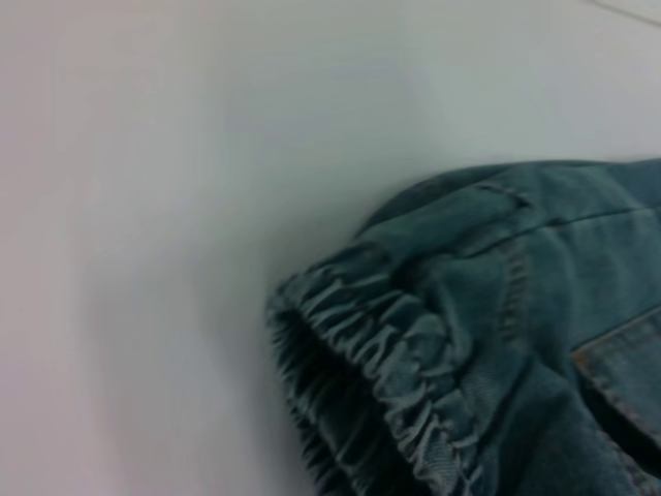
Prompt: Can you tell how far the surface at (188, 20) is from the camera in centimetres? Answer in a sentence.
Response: From where the picture was taken, the surface at (188, 20) is about 25.3 cm away.

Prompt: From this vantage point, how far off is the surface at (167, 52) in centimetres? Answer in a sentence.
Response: Measured from the camera, the surface at (167, 52) is 24.3 cm away.

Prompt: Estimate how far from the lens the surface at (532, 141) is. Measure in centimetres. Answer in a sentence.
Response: The distance from the camera to the surface at (532, 141) is 33.3 cm.

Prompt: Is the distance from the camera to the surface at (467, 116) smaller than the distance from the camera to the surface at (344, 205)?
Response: No

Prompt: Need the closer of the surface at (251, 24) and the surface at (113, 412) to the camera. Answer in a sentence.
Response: The nearer to the camera, of the surface at (251, 24) and the surface at (113, 412), is the surface at (113, 412).

